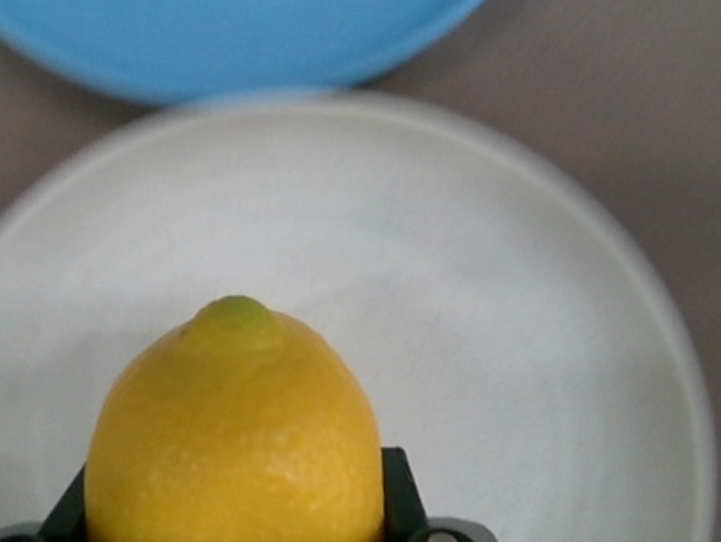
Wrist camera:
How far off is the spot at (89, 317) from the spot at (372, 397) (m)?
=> Approximately 0.089m
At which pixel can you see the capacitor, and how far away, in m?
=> Not in the image
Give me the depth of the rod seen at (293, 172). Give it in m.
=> Rod not found
